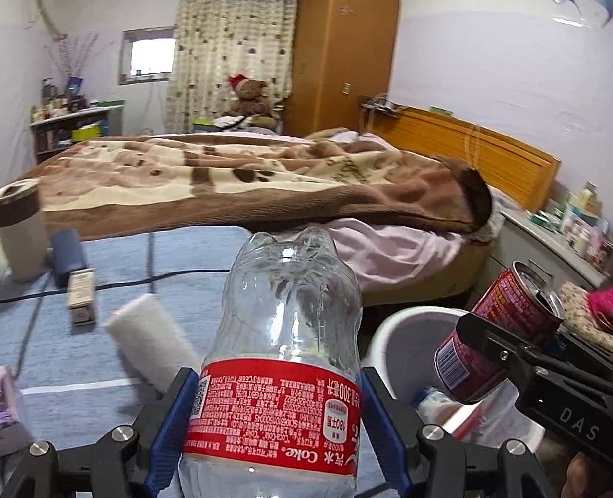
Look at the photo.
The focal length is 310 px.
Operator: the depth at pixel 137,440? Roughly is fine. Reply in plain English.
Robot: From the viewpoint of this photo, pixel 137,440 is 0.06m away.
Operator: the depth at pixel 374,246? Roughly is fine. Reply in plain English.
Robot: From the viewpoint of this photo, pixel 374,246 is 0.70m away.
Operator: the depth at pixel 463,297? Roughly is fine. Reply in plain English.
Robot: From the viewpoint of this photo, pixel 463,297 is 0.97m away.
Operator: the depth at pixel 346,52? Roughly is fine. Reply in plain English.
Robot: From the viewpoint of this photo, pixel 346,52 is 1.80m away.
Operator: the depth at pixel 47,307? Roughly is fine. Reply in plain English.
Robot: From the viewpoint of this photo, pixel 47,307 is 0.26m away.
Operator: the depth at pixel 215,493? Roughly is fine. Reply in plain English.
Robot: From the viewpoint of this photo, pixel 215,493 is 0.07m away.
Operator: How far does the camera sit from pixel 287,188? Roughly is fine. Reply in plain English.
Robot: The depth of pixel 287,188 is 0.88m.
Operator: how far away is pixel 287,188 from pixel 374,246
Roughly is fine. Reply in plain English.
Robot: Between pixel 374,246 and pixel 287,188, the distance is 0.33m.
